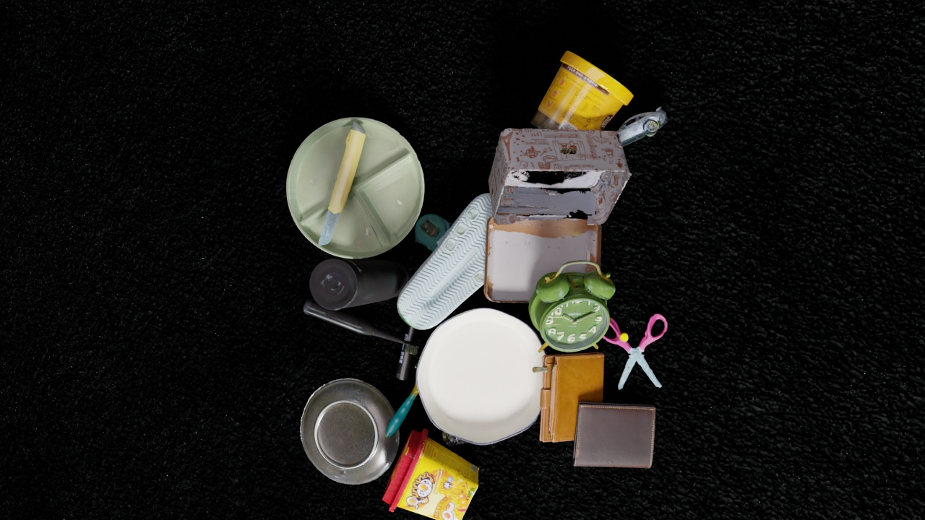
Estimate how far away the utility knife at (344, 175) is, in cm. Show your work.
Edge pixels: (359, 122), (325, 245)
True span parallel to the image plane ≈ 20.4 cm
Span in pixels = √((359 − 325)² + (245 − 122)²) = 128 px
Focal length ≈ 660 px
Depth = focal length × true span / span in pixels = 660 × 20.4 / 128 = 105.2 cm
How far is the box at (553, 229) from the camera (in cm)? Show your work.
Edge pixels: (524, 128), (524, 303)
True span parallel to the image plane ≈ 25.6 cm
Span in pixels = 303 − 128 = 175 px
Depth = focal length × true span / span in pixels = 660 × 25.6 / 175 = 96.5 cm
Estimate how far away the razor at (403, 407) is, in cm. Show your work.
Edge pixels: (417, 387), (386, 437)
True span parallel to the image plane ≈ 9.6 cm
Span in pixels = √((417 − 386)² + (437 − 387)²) = 59 px
Depth = focal length × true span / span in pixels = 660 × 9.6 / 59 = 107.4 cm
